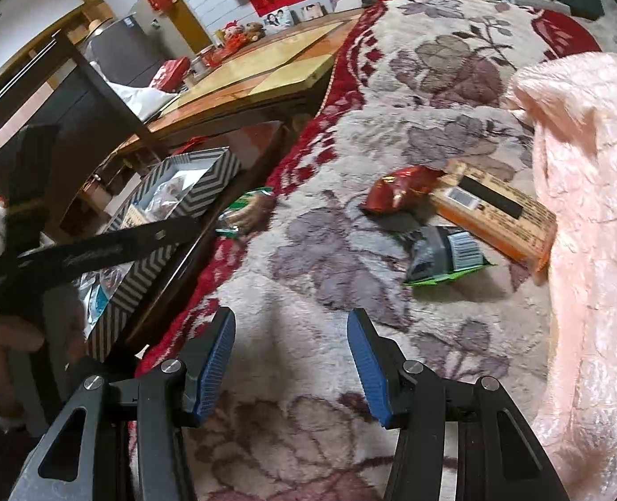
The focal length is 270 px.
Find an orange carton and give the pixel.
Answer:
[498, 213]

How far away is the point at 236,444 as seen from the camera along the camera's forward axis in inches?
6.24

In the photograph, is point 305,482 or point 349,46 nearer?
point 305,482

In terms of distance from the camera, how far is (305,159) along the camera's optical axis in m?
0.321

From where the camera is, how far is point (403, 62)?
327 millimetres

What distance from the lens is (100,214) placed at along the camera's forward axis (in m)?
1.864

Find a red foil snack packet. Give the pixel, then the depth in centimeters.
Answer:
[402, 187], 19.8 centimeters

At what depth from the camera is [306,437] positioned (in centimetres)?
14.9

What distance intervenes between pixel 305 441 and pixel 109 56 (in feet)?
9.998

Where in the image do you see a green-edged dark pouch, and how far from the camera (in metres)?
(444, 249), 0.155 metres

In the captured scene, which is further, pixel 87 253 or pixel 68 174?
pixel 68 174

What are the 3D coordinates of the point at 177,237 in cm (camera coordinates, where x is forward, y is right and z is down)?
(17.3, -9.0, -0.9)

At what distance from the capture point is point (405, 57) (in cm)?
32.3

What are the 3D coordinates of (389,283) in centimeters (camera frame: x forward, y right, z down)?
(18.2, 5.5, 2.2)

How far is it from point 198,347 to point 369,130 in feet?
1.025

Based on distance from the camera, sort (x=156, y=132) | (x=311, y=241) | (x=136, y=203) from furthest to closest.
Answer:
(x=156, y=132), (x=136, y=203), (x=311, y=241)

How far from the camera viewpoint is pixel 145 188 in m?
0.442

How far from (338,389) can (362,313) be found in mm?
79

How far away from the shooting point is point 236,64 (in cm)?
99.3

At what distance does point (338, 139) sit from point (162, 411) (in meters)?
0.333
